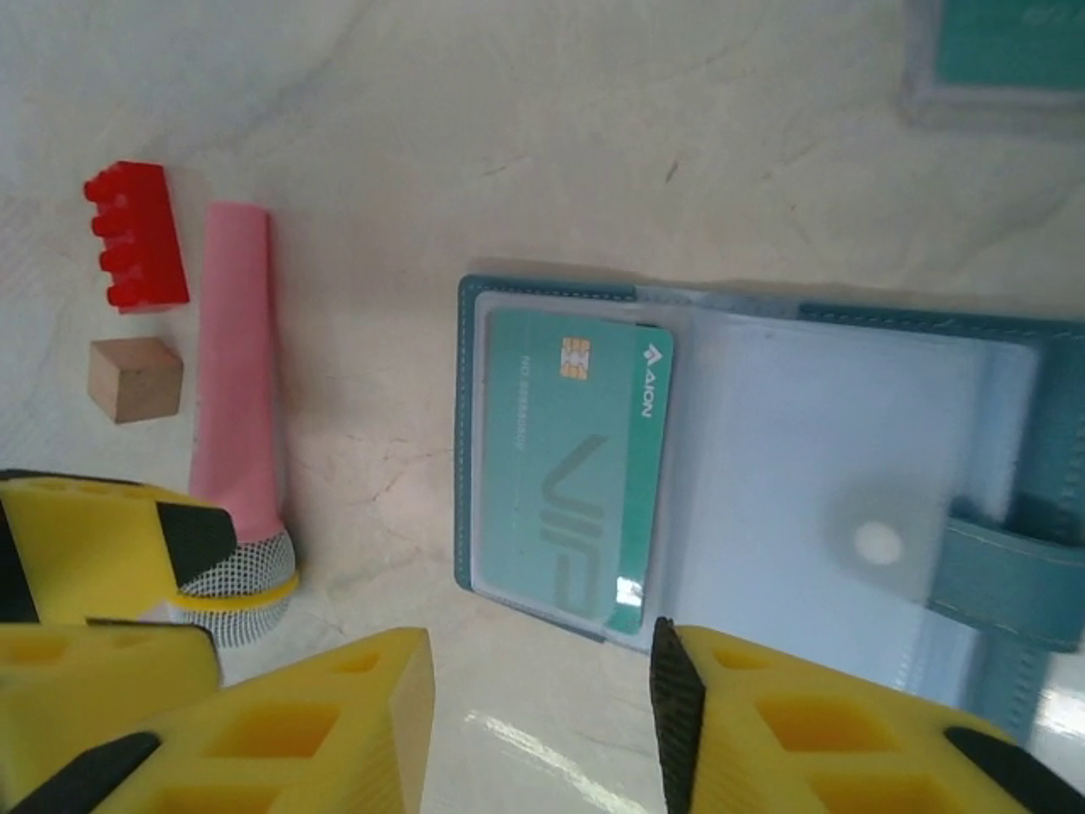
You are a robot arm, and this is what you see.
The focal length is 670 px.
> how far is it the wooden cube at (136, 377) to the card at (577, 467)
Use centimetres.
I get 23 cm.
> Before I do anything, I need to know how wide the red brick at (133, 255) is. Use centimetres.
3 cm or so.
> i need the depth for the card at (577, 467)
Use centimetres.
About 18 cm.
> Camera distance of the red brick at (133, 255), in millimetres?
It's 295 mm away.
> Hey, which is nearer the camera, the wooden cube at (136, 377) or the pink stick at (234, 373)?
The pink stick is closest.
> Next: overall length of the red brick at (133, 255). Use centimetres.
It measures roughly 6 cm.
